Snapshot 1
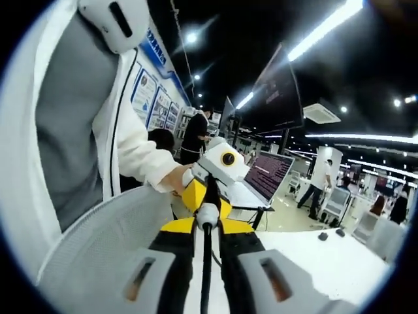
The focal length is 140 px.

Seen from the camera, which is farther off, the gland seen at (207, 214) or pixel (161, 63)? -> pixel (161, 63)
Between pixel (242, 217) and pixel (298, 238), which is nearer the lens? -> pixel (298, 238)
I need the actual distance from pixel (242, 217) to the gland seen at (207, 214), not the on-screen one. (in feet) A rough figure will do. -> 7
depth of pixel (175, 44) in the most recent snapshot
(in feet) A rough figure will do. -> 6
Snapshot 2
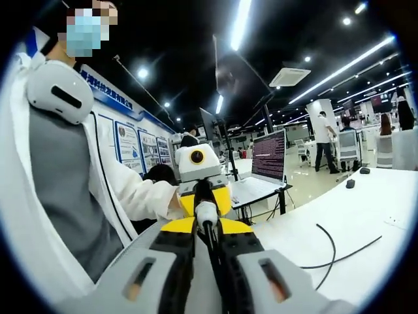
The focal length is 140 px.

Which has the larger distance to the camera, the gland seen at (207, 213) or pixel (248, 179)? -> pixel (248, 179)
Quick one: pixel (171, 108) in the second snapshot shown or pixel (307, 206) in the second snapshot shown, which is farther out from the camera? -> pixel (171, 108) in the second snapshot shown
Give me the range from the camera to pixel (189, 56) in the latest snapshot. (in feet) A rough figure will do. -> 6
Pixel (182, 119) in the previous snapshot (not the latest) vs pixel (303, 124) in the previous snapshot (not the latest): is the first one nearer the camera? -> No
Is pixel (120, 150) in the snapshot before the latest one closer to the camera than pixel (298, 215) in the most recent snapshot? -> Yes
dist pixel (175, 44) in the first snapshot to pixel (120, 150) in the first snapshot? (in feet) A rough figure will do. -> 9
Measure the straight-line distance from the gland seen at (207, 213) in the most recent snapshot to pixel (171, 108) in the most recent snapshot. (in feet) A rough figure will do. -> 13
